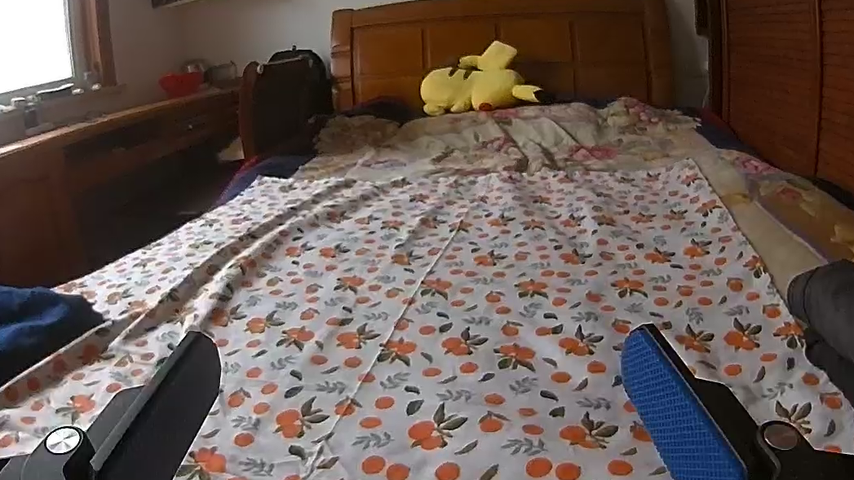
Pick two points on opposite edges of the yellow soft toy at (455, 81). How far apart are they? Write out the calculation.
Real size ≈ 38.3 cm
Opposite edges: (420, 88), (515, 71)
Size in the image = √((515 - 420)² + (88 - 71)²) = 97 px
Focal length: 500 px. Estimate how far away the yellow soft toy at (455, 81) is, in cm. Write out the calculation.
Depth = focal length · real size / size in the image = 500 · 38.3 / 97 = 197.4 cm
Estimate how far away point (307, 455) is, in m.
0.400
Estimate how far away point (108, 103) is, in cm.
189.0
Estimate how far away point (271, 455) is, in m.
0.397
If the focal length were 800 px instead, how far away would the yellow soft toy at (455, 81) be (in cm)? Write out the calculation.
Depth = focal length · real size / size in the image = 800 · 38.3 / 97 = 315.9 cm
